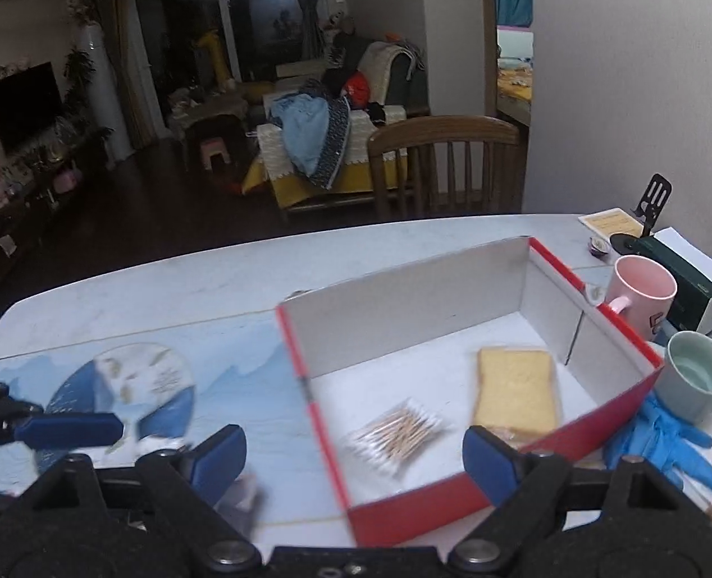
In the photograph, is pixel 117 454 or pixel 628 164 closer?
pixel 117 454

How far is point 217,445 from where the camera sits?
111mm

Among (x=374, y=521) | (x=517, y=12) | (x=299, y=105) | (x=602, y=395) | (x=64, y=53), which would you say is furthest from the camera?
(x=517, y=12)

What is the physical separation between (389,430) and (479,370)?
11.4 cm

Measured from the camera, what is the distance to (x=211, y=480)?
3.92 inches

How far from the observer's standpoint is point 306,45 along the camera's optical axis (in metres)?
4.12

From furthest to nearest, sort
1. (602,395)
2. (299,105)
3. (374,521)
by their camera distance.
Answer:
(299,105) > (602,395) > (374,521)

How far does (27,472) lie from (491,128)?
4.108 feet

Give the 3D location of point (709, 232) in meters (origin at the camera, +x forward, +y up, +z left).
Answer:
(0.496, 0.111, -0.570)

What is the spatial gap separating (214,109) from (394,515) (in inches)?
140.62

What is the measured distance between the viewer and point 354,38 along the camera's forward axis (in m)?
2.93

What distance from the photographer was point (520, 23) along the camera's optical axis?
3919 mm

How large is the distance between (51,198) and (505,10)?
4.96m

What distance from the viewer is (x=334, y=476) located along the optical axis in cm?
23.6

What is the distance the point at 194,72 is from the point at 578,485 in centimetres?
508.1

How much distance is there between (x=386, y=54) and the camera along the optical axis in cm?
183.9

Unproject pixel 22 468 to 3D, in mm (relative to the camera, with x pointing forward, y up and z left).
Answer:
(358, -207, 414)

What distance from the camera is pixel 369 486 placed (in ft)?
1.08

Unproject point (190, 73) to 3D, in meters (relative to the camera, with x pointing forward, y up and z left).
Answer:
(4.054, 2.500, 1.852)

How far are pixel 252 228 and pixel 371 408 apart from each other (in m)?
1.99

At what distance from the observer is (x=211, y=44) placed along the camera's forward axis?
382.9 cm
